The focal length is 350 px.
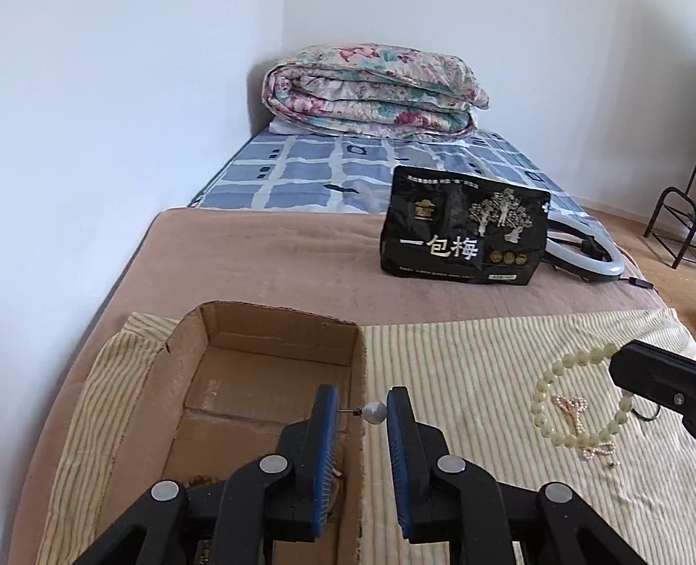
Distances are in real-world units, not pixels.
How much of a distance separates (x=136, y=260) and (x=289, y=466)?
0.52 m

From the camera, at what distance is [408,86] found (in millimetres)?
1019

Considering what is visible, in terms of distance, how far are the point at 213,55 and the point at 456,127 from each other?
0.81 m

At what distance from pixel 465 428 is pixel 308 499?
0.934ft

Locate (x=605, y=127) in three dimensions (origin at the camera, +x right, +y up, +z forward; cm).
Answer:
(139.3, 88.6, 142.7)

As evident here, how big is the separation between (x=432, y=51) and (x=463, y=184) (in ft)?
4.21

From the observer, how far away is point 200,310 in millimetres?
325

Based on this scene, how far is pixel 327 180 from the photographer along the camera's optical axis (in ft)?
2.57

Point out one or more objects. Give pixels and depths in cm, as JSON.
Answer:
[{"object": "cardboard box", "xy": [266, 324], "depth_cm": 33.6}, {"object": "pearl earring", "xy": [374, 413], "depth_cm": 12.1}]

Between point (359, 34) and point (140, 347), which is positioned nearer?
point (140, 347)

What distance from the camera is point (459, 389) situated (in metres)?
0.34

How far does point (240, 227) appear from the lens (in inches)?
22.22

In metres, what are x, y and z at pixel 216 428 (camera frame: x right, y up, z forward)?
(-0.120, -0.130, 0.284)

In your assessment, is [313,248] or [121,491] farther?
[313,248]

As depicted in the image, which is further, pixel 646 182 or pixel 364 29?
pixel 646 182

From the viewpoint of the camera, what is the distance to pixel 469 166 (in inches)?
38.79

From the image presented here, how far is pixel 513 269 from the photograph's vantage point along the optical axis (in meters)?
0.48

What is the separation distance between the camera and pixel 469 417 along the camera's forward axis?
1.040 feet
